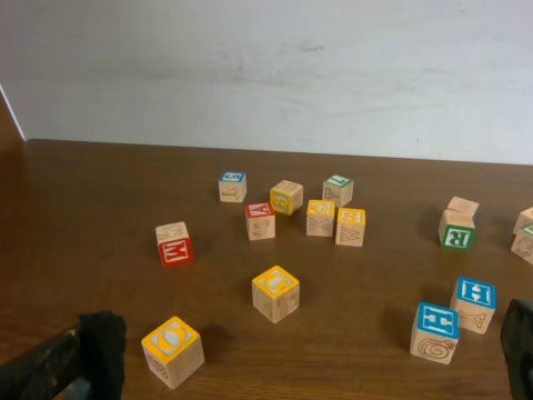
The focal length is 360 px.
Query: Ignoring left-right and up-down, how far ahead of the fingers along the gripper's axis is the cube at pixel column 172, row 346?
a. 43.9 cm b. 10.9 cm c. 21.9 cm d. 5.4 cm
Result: b. 10.9 cm
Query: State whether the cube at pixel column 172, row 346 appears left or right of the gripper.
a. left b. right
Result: a. left
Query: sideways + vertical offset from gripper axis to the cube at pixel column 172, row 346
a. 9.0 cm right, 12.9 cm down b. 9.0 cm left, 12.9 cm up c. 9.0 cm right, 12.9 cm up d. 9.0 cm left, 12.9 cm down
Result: d. 9.0 cm left, 12.9 cm down
